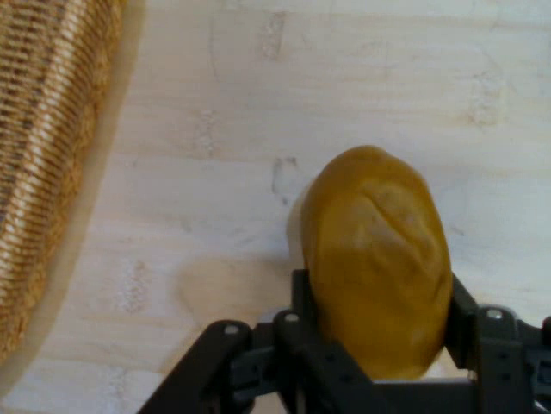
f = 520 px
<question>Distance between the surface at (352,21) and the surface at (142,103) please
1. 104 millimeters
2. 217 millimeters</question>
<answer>1</answer>
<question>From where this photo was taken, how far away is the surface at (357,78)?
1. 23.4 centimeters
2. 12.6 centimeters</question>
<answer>1</answer>
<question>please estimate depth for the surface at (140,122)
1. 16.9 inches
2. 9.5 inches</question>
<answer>2</answer>
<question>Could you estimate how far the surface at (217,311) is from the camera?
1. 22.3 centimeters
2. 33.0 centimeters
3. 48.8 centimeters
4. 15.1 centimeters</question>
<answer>1</answer>
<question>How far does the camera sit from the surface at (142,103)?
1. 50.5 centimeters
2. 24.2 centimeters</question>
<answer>2</answer>
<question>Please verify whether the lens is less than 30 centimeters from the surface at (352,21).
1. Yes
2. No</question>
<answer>1</answer>
